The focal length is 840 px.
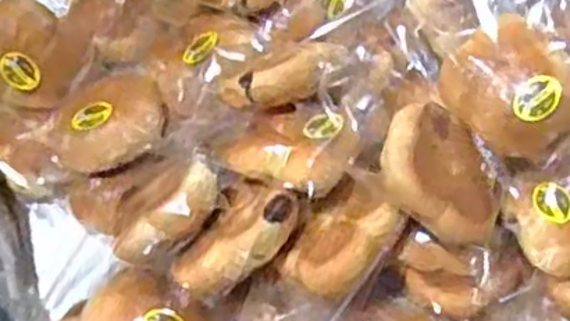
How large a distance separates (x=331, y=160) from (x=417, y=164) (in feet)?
0.25

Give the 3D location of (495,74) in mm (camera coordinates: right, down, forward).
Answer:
(170, -70, 674)

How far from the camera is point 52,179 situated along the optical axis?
804 millimetres

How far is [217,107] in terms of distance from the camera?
0.80m

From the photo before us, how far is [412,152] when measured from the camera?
0.65 meters

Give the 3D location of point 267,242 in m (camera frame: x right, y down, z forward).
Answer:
(-0.014, 0.065, 0.669)

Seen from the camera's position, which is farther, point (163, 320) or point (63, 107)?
point (63, 107)

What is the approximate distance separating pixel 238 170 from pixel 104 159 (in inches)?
5.63

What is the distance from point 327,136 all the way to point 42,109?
0.31 metres

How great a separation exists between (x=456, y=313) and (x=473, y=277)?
3.3cm

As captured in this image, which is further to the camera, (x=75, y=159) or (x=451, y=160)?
(x=75, y=159)

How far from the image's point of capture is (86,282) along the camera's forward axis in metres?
0.73

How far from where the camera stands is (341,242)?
67.4 centimetres

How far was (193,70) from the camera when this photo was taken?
0.80 meters

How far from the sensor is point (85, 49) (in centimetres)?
85.8

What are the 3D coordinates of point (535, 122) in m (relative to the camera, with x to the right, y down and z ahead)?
(0.199, -0.030, 0.661)

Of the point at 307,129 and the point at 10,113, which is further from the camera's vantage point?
the point at 10,113

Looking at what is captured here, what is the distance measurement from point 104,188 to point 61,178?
1.73 inches

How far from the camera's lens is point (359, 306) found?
68.3cm

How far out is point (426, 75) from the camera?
2.463 feet

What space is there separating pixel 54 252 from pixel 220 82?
0.23m
